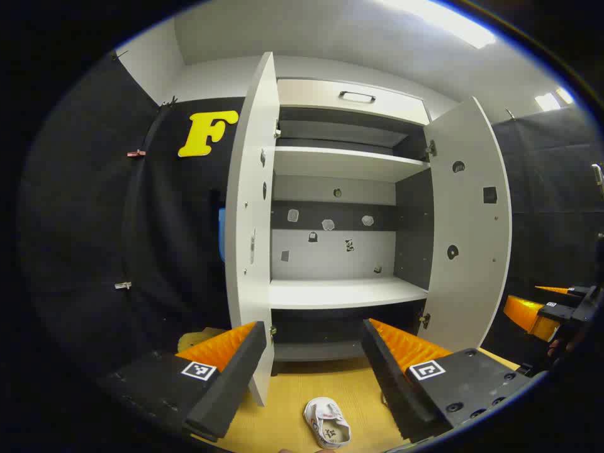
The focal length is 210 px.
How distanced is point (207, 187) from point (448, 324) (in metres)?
1.036

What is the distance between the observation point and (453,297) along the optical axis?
1.201 ft

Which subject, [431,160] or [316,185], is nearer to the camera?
[431,160]

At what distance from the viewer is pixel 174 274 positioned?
75.2cm

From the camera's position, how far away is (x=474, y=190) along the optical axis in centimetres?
33.2

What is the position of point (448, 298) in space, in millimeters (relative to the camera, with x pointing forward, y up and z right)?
(381, -210, 372)

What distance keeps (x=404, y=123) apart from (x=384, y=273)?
2.145ft

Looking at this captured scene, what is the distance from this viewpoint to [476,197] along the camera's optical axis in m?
0.327

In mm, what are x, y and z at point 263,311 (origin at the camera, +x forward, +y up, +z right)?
(372, -197, -79)

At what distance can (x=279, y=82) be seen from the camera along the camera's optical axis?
51.2 centimetres

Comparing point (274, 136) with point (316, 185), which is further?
point (316, 185)

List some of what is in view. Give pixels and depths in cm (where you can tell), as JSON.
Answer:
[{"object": "pale wooden floor", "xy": [287, 390]}, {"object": "dark handle", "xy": [356, 97], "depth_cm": 51.5}, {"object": "tall white panel", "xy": [249, 232], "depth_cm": 28.2}, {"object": "matching white panel", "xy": [470, 226], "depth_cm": 34.6}]

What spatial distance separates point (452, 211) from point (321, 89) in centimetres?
58.2

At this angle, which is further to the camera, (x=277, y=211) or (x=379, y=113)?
(x=277, y=211)

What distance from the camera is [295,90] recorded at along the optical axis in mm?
511

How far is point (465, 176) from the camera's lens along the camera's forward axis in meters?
0.358

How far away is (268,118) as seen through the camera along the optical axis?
364 mm

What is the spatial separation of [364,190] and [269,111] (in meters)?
0.534
